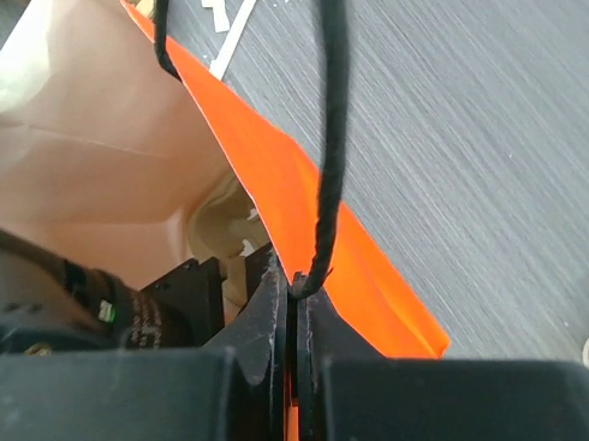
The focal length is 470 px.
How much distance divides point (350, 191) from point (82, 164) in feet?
0.82

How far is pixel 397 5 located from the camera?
0.54 m

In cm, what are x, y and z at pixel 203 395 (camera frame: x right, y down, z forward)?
(-0.7, 1.3, 3.4)

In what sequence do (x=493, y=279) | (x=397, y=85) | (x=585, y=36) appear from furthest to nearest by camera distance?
(x=585, y=36)
(x=397, y=85)
(x=493, y=279)

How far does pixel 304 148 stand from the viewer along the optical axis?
46.5cm

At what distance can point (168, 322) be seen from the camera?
0.609 feet

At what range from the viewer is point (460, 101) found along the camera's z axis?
1.635 feet

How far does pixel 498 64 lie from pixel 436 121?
0.11 meters

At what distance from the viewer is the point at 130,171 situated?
0.32 metres

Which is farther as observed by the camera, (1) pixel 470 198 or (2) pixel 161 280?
(1) pixel 470 198

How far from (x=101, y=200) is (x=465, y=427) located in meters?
0.32

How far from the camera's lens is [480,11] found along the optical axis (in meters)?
0.54

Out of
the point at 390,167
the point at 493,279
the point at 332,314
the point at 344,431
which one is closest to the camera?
the point at 344,431

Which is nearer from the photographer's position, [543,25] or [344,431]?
[344,431]

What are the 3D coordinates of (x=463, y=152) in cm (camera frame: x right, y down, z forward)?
(17.3, -7.0, 47.8)

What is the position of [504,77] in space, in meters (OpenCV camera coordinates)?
(0.231, -0.158, 0.514)

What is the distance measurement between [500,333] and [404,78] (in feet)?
0.91

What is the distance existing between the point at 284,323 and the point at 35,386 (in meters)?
0.07

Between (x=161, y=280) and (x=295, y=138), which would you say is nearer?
(x=161, y=280)

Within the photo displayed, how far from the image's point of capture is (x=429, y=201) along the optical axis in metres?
0.46

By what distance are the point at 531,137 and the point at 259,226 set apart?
30.5 centimetres

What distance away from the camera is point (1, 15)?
0.49m

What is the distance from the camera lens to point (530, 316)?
16.76 inches
